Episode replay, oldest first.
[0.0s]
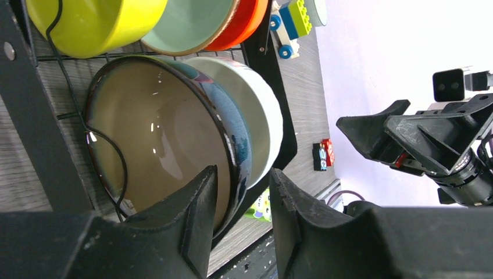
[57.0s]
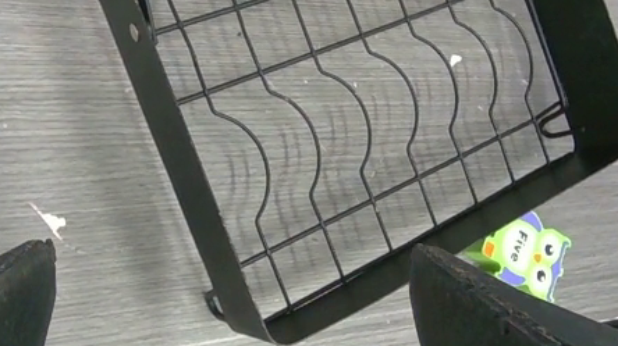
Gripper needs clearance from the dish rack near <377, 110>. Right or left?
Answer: Left.
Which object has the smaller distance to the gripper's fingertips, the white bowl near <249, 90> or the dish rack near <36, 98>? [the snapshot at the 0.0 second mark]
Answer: The white bowl.
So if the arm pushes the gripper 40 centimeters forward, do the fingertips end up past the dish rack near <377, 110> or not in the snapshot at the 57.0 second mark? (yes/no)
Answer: Yes.
